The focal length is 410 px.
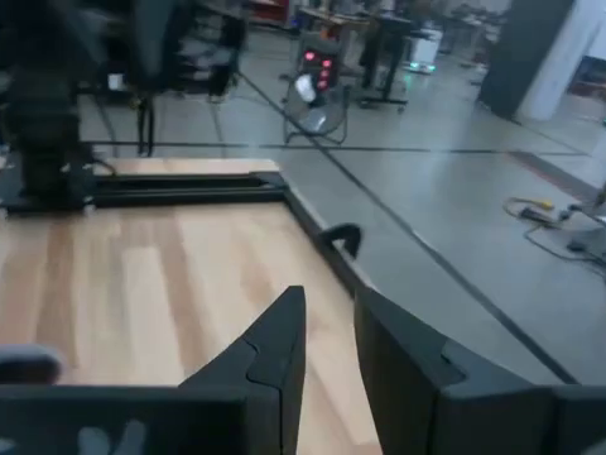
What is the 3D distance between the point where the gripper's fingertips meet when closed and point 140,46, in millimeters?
198

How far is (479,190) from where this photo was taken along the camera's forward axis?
3319mm

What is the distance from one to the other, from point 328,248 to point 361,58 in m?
4.533

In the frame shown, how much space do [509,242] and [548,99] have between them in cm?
320.6

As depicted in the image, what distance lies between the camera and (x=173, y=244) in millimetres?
559

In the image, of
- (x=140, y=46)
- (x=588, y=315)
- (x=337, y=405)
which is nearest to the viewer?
(x=140, y=46)

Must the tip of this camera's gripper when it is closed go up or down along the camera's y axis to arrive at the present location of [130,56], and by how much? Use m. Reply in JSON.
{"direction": "up", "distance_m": 0.117}

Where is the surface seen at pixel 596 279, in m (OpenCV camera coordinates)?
(1.747, 0.313, 2.475)

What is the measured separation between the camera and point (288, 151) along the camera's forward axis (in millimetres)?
3243

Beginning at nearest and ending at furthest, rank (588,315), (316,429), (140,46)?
(140,46) → (316,429) → (588,315)

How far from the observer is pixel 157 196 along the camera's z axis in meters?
0.628

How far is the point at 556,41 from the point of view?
185.47 inches

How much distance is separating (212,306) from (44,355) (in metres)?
0.241

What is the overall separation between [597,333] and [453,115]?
12.079 feet

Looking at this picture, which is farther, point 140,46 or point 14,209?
point 14,209

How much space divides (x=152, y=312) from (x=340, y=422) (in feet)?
0.752

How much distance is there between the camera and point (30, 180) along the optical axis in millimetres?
541

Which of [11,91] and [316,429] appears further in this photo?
[11,91]

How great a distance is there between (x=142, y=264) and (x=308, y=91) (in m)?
3.111

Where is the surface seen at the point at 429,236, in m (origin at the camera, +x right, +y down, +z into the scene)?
(0.769, 0.058, 2.517)

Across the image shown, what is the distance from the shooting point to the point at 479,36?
520.0cm

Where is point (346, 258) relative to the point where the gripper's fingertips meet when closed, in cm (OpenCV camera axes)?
(5.4, 2.5, 47.9)

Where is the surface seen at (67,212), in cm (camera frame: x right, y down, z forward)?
(-33.6, -2.1, 57.1)

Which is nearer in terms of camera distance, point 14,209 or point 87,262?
point 87,262

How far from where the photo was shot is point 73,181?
584 millimetres

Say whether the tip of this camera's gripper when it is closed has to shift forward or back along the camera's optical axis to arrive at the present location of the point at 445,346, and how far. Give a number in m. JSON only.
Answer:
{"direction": "back", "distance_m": 0.038}

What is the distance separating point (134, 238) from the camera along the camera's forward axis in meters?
0.555
